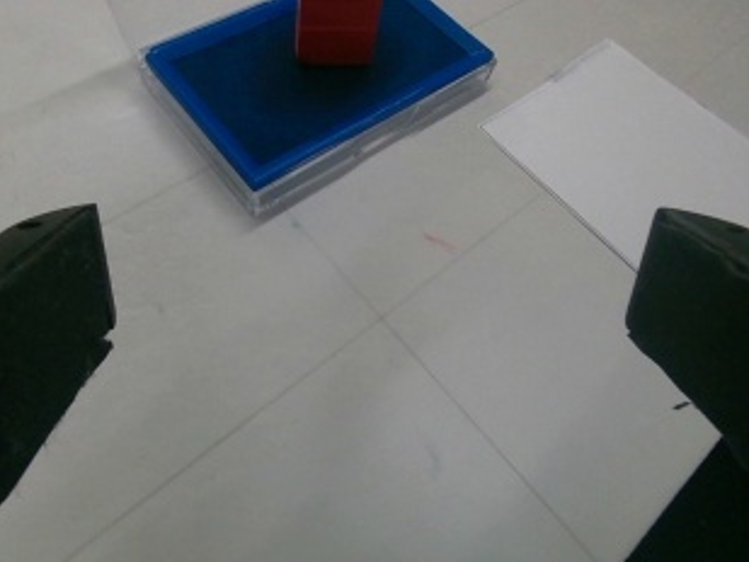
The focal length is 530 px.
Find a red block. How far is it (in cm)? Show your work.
Location: (321, 42)
Edge pixels: (296, 23), (376, 23)
Size in pixels = 376 - 296 = 80 px
Real size ~ 3.2 cm
Distance = focal length * real size / size in pixels = 530 * 3.2 / 80 = 21.2 cm
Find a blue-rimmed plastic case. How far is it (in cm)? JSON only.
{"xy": [287, 119], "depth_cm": 21.2}
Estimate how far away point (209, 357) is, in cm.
17.9
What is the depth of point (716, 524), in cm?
17.1
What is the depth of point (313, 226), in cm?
20.7
